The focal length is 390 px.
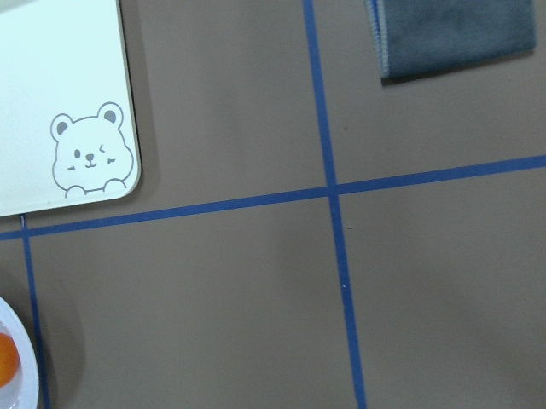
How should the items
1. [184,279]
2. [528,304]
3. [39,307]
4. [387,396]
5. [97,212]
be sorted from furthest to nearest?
[39,307], [97,212], [184,279], [387,396], [528,304]

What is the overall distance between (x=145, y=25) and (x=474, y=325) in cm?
45.3

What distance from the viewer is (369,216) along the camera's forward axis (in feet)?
1.224

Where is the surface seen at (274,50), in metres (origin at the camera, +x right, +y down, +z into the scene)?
(0.000, -0.153, 0.395)

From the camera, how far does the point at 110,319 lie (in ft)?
1.525

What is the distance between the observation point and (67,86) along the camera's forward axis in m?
0.471

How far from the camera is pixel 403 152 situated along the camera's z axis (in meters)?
0.362

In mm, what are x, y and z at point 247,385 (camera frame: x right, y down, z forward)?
(-28, 192, 415)

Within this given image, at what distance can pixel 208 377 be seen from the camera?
1.407 feet

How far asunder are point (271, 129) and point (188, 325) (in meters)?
0.231

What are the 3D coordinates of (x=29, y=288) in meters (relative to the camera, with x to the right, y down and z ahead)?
(-0.311, 0.109, 0.501)

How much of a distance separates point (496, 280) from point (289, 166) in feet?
0.699

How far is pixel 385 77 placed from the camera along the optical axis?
358 millimetres

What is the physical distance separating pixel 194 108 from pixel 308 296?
0.756 ft

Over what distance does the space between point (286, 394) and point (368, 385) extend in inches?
3.34

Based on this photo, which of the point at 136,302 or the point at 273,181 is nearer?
the point at 273,181

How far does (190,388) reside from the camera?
1.431ft

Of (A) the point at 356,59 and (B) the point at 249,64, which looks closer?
(A) the point at 356,59

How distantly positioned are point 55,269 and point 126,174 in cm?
15.9

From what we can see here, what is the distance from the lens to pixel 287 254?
0.398m

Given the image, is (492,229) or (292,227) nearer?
(492,229)

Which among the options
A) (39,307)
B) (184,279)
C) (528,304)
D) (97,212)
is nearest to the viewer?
(528,304)

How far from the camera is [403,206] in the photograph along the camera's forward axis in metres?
0.364
